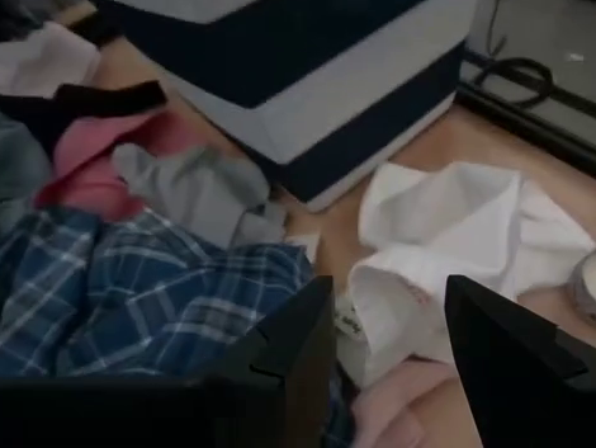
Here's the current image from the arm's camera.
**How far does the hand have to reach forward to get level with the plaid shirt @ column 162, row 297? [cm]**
12.2 cm

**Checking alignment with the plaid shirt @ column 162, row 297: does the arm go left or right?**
left

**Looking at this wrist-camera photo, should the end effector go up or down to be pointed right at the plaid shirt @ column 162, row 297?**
down

